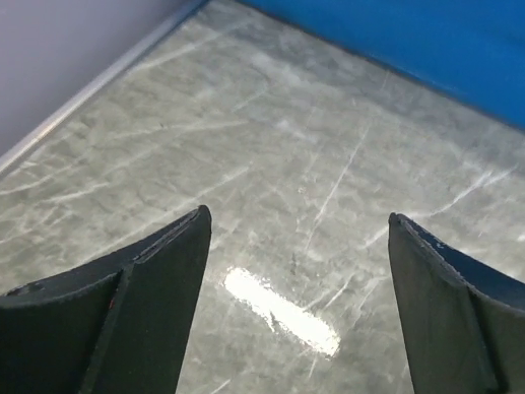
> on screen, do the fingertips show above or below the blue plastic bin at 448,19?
below
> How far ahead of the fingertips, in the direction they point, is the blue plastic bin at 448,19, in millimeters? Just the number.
151
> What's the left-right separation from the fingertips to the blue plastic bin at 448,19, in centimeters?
8.7 right
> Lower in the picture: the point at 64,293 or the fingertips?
the point at 64,293
